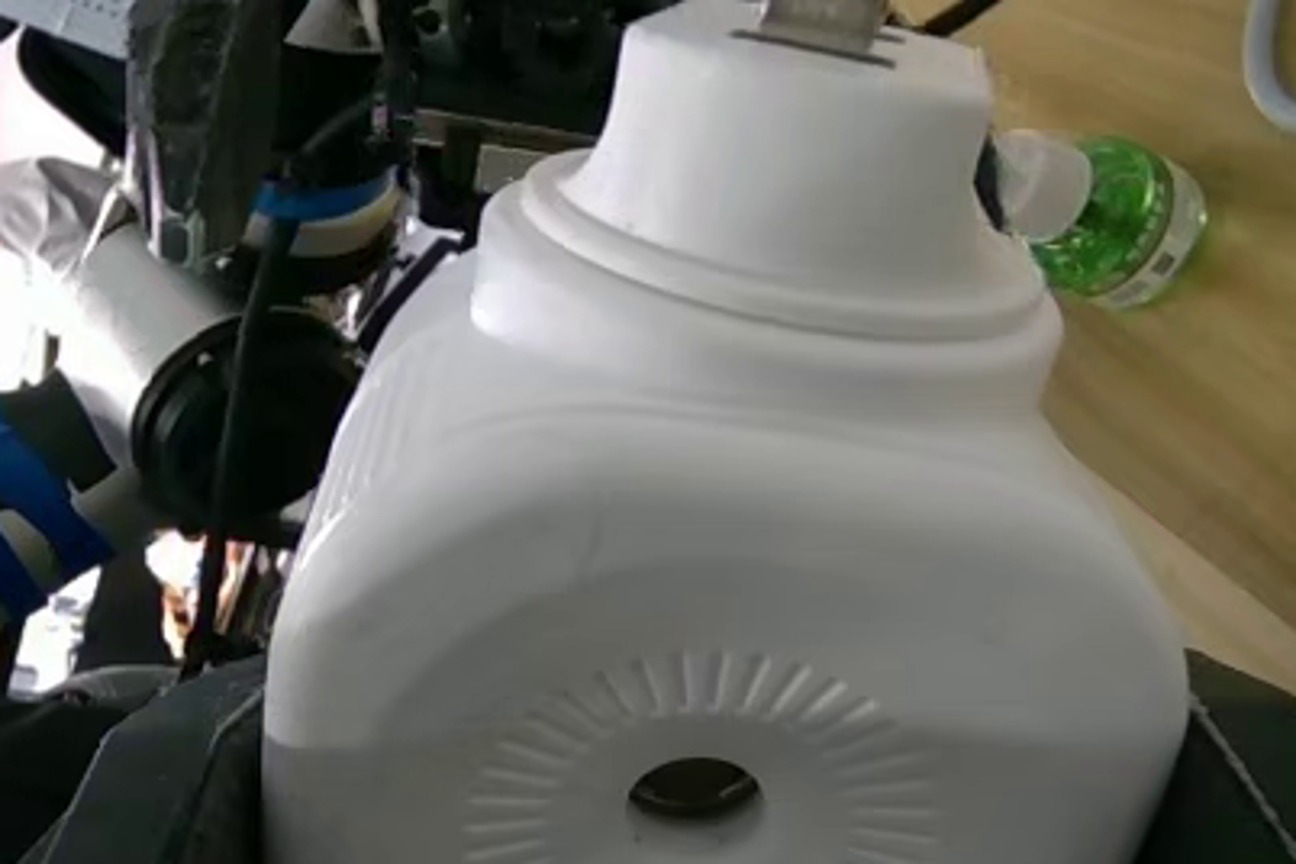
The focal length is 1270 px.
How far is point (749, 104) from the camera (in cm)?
6.8
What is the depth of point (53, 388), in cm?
34.6
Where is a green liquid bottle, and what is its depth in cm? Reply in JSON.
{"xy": [1113, 217], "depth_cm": 36.1}
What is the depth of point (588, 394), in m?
0.071
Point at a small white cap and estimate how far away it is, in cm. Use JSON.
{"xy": [1049, 178], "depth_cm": 34.9}
